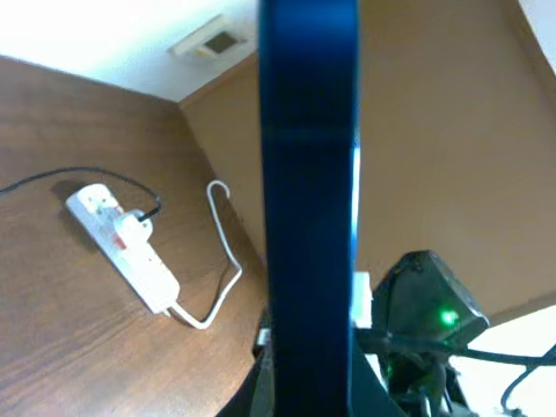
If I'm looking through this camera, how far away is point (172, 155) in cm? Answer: 84.6 cm or so.
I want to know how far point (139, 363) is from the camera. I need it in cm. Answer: It's about 51.3 cm away.
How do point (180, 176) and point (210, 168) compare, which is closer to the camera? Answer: The closer one is point (180, 176).
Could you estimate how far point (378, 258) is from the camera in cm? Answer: Maybe 86.3 cm.
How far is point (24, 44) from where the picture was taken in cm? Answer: About 56.3 cm from the camera.
